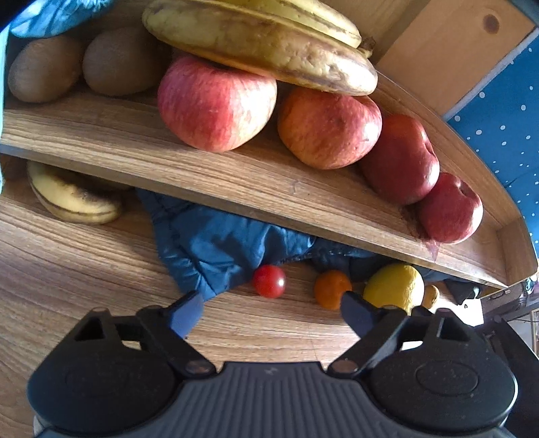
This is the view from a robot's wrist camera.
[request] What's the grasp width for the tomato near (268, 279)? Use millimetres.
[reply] Around 23 millimetres across.
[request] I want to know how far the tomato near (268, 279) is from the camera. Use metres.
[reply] That's 0.172 metres.
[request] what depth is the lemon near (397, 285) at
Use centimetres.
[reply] It's 18.3 centimetres away.
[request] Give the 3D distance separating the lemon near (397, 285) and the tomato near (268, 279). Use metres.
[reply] Roughly 0.106 metres.
